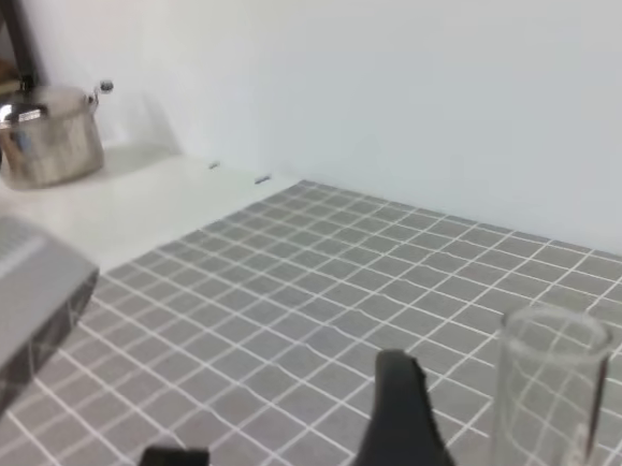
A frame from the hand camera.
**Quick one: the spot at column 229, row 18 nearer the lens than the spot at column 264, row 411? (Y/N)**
N

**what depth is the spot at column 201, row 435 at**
approx. 0.517 m

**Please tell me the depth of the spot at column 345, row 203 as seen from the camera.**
approx. 0.945 m

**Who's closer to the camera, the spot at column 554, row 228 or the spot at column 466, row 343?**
the spot at column 466, row 343

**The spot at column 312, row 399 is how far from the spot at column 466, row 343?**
approx. 0.157 m

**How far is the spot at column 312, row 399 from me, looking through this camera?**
approx. 0.546 m

